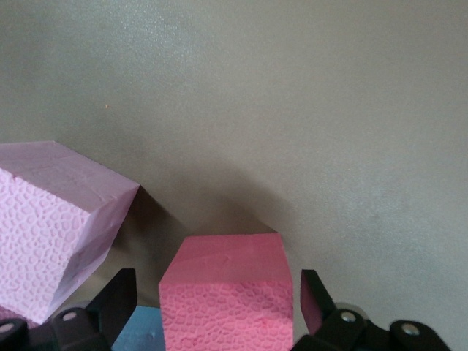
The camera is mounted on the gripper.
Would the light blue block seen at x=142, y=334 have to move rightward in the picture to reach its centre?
yes
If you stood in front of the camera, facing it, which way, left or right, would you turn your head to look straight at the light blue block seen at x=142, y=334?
right
